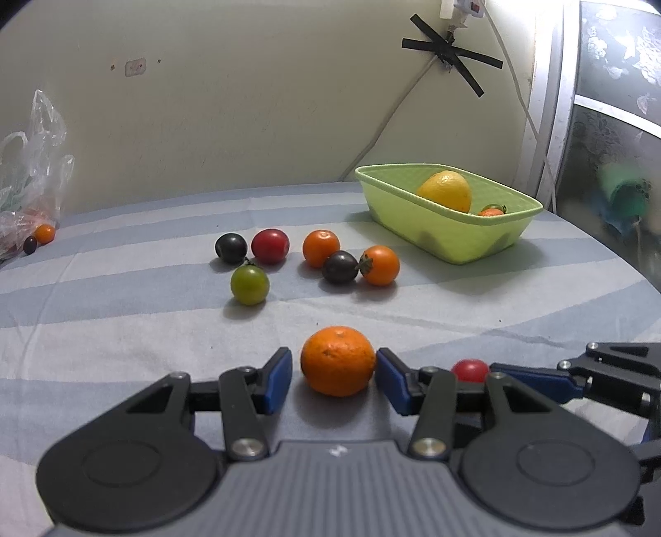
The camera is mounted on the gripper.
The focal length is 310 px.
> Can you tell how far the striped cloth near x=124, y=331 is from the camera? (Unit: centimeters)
17.0
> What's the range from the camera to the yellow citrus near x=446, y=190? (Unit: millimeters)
272
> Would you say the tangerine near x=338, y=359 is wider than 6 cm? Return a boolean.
False
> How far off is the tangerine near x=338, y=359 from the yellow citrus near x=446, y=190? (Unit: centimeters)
21.4
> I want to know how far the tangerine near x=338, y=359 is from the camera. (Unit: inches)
5.1
